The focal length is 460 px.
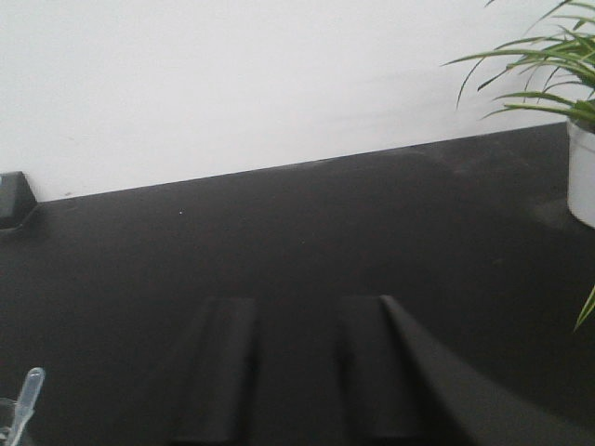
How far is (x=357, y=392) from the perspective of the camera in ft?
0.281

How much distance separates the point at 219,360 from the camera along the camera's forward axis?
0.090 meters

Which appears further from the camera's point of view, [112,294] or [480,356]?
[112,294]

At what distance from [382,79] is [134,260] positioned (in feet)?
1.676

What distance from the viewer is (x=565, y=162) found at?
755mm

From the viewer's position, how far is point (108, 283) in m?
0.606

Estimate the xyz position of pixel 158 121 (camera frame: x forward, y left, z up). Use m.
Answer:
(0.797, 0.242, 0.150)

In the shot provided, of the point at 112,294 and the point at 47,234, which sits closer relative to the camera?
the point at 112,294

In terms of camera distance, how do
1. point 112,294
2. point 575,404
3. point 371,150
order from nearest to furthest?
point 575,404
point 112,294
point 371,150

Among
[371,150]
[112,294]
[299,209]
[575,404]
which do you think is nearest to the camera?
[575,404]

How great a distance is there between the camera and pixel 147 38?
0.729 metres

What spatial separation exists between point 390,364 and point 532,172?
0.738 m

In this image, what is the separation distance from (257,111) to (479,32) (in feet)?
1.324

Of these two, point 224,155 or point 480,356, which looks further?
point 224,155

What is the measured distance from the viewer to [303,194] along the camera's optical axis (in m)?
0.755

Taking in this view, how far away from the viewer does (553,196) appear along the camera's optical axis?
0.665 meters

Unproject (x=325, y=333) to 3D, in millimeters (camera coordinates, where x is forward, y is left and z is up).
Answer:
(485, -29, -133)

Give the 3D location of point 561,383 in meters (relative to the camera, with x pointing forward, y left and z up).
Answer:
(0.403, -0.230, -0.154)

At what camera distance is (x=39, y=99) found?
756 millimetres

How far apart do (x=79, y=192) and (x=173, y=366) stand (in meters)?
0.850

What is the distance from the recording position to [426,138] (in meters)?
0.880

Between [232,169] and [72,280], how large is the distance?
344 millimetres

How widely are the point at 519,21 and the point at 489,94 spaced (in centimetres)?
12.7
